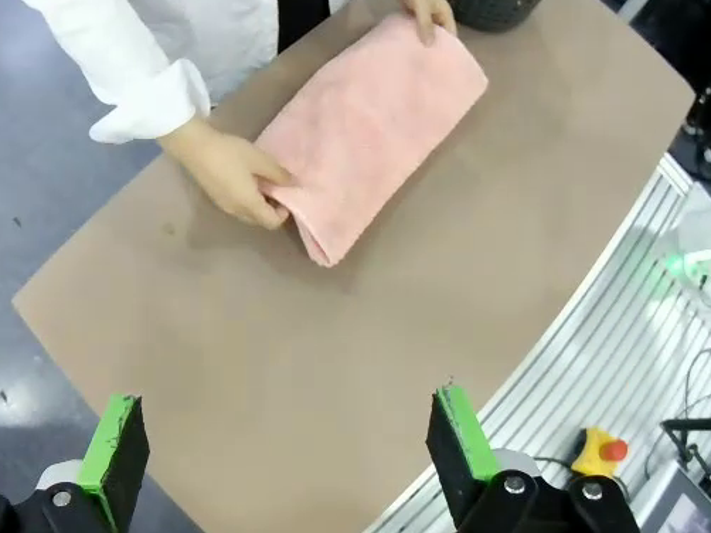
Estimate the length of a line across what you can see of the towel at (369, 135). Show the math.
Actual span ≈ 19.6 cm
Edge pixels: (307, 82), (413, 173)
Apparent span = √((413 − 307)² + (173 − 82)²) = 140 px
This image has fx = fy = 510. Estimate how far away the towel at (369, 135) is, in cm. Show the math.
Distance from the camera = focal length × actual span / apparent span = 510 × 19.6 / 140 = 71.4 cm
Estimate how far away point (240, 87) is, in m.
0.789
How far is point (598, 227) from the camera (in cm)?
72.3
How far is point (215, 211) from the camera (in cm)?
73.7
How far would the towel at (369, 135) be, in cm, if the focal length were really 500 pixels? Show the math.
Distance from the camera = focal length × actual span / apparent span = 500 × 19.6 / 140 = 70.0 cm
